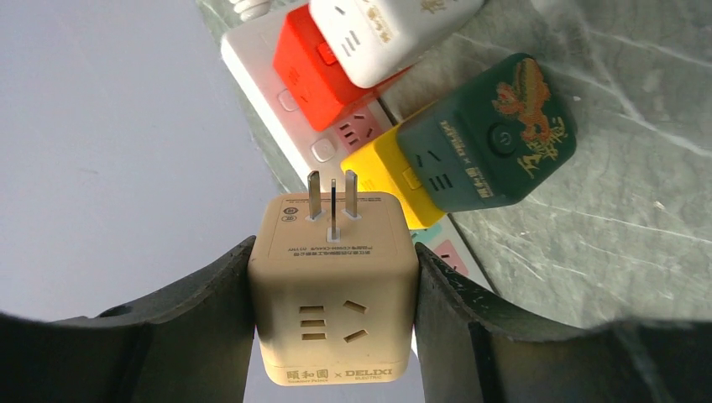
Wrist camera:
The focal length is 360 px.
If the gripper always grabs whichever remaining object is closest to the camera, would it grab the cream cube plug adapter at (332, 268) later than the red plug at (325, 92)?
=> no
If an editor dragged the two together until they overlapped, respecting occlusion by depth, which of the white power strip at (315, 150) or the cream cube plug adapter at (332, 268) would stay fully visible?
=> the cream cube plug adapter
After a quarter turn clockwise of the image, which of the cream cube plug adapter at (332, 268) or the white power strip at (315, 150) lies closer to the right edge?
=> the white power strip
